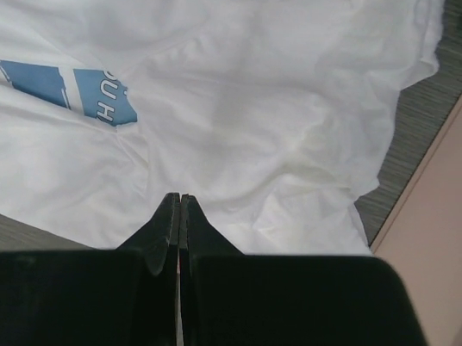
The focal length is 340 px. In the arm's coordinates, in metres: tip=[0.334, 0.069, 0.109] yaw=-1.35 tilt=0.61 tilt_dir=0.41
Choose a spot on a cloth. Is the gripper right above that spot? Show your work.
Cloth: at (264, 65)
Spot straight below the gripper: (196, 162)
Error right in the picture ≈ 0.038 m
Error up in the picture ≈ 0.059 m
Picture right, in the arm's axes = (cos(yaw), sin(yaw)) = (cos(-1.35), sin(-1.35)) = (0.219, -0.976)
Picture up, in the arm's axes = (-sin(yaw), cos(yaw)) = (0.976, 0.219)
Move = error right × picture right + error up × picture up = 0.038 × (0.219, -0.976) + 0.059 × (0.976, 0.219) = (0.066, -0.024) m
New position = tip + move = (0.334, 0.069) + (0.066, -0.024) = (0.400, 0.045) m
Distance to move = √(0.066² + (-0.024)²) = 0.070 m
Lined up (within 0.02 m)? 0.070 ≥ 0.02, so no
